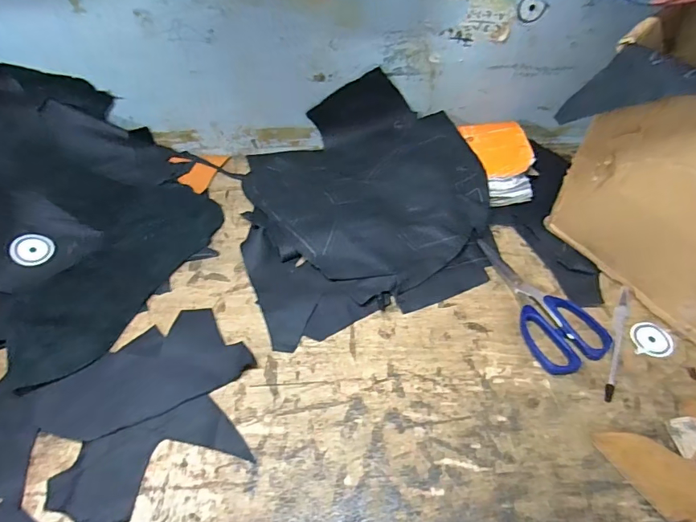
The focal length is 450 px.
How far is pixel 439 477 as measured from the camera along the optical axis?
0.384 m

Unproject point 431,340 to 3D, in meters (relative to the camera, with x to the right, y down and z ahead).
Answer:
(0.087, 0.082, 0.468)

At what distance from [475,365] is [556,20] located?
43.2 cm

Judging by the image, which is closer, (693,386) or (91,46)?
(693,386)

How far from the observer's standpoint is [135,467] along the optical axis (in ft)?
1.251

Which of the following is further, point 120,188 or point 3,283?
point 120,188

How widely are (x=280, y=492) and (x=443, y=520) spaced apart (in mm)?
134

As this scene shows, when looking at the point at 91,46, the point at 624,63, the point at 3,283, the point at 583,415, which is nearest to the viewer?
the point at 624,63

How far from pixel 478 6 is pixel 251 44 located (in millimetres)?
278

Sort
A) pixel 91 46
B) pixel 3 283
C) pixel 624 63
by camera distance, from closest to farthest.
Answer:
pixel 624 63 → pixel 3 283 → pixel 91 46

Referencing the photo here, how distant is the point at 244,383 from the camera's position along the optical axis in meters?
0.435

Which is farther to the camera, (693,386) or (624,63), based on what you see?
(693,386)

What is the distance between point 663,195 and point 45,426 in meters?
0.591

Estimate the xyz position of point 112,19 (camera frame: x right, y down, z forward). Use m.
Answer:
(-0.276, -0.282, 0.528)

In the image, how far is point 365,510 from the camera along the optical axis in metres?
0.366

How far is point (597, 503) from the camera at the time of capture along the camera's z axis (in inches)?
14.59

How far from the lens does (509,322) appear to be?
0.483 meters

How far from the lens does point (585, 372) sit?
17.47 inches

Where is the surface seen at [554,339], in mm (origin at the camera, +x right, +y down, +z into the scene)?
(212, 80, 463)

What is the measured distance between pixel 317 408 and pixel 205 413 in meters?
0.102

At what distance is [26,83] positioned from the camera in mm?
578

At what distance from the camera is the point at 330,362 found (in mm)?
451

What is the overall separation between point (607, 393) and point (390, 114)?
0.436 m
